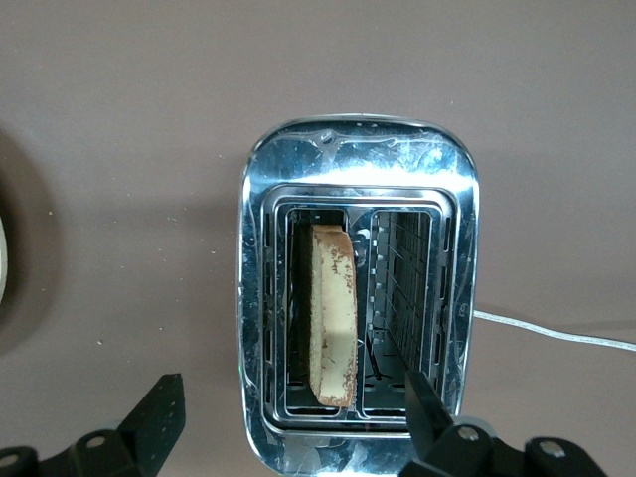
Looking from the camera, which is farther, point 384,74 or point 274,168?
point 384,74

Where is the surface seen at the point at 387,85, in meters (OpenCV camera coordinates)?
(0.068, -0.158, 0.392)

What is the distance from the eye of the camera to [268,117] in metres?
0.40

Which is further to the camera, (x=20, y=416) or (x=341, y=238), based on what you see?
(x=20, y=416)

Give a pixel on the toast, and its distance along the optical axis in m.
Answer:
(332,313), 0.198 m

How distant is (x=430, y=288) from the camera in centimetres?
25.4

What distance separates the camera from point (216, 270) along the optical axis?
425 mm

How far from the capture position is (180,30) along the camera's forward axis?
15.13 inches

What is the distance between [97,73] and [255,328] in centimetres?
32.9

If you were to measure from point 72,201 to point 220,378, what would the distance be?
0.26m

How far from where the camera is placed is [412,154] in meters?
0.23

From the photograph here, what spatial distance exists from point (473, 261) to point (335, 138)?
0.12 m

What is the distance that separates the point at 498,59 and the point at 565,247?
215 millimetres

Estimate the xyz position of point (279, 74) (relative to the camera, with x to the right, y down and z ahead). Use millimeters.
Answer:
(-41, -169, 391)

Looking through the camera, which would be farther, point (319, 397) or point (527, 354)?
point (527, 354)

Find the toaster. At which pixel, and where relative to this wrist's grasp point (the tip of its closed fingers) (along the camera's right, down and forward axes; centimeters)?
(453, 199), offset (9.2, -8.5, 7.0)

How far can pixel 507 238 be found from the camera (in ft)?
1.37

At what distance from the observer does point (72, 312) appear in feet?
1.42

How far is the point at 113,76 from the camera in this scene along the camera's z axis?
392 millimetres
